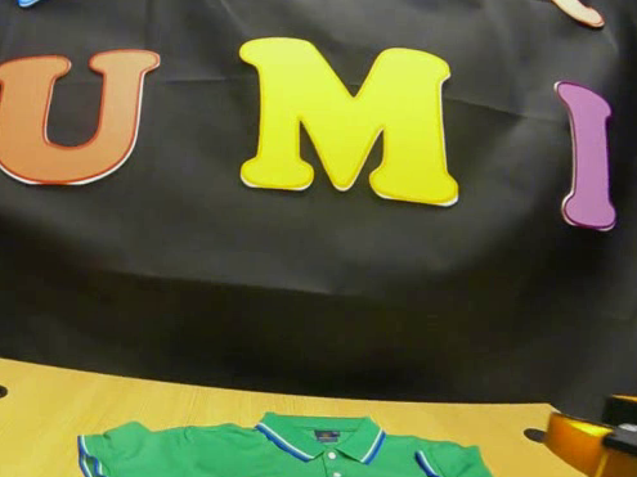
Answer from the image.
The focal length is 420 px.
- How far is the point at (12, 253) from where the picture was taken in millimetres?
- 508 mm
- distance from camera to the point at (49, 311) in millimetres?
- 520 mm
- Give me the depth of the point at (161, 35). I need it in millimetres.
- 569 mm
